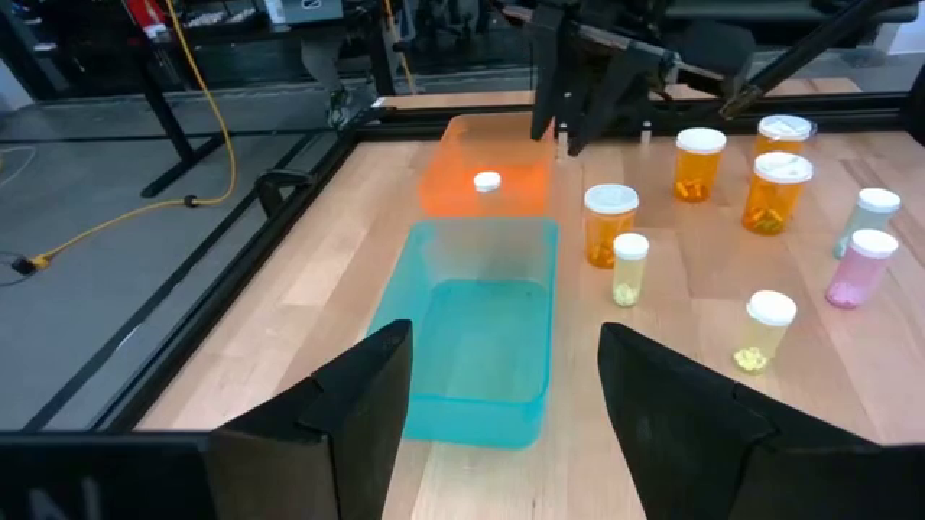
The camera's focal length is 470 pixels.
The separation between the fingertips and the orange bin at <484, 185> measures 360mm.
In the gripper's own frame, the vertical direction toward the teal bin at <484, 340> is down.
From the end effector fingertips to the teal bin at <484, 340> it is 286mm.
